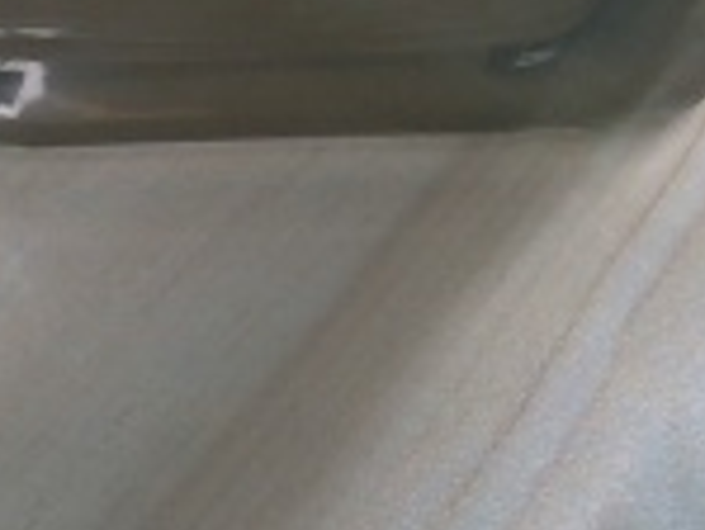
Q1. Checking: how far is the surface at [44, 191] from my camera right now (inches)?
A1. Depth: 4.6 inches.

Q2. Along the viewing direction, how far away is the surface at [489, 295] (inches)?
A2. It's roughly 4.8 inches from the lens.

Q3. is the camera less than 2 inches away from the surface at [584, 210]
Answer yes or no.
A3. No.

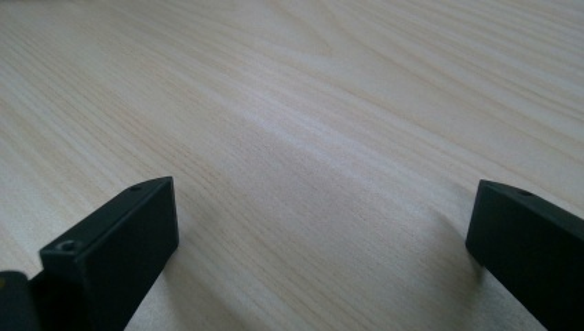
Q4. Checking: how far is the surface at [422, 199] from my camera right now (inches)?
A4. Depth: 4.0 inches.

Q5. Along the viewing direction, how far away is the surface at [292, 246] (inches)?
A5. It's roughly 3.8 inches from the lens.

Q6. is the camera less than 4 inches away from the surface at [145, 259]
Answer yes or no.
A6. Yes.

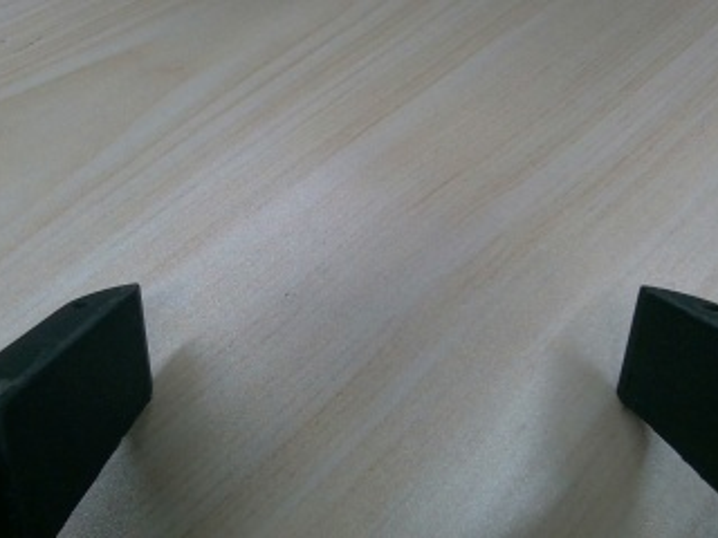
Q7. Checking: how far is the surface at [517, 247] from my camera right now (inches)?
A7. Depth: 4.5 inches.

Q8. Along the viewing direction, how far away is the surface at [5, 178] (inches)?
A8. It's roughly 4.6 inches from the lens.

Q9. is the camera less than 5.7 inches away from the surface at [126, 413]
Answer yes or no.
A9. Yes.

